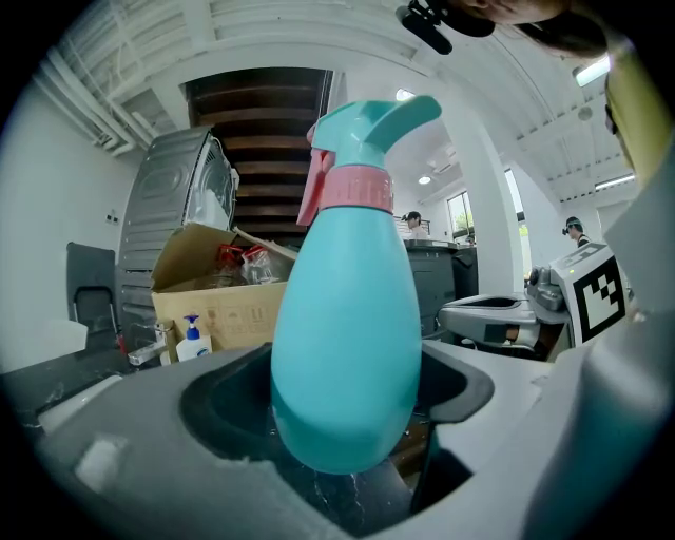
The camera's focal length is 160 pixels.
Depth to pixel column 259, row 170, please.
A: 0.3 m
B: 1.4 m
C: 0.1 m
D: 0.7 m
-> B
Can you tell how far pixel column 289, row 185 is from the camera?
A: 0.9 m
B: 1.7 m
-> B
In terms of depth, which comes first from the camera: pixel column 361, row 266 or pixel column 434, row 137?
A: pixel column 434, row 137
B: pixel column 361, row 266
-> B
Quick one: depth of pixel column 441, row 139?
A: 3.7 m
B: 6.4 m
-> A
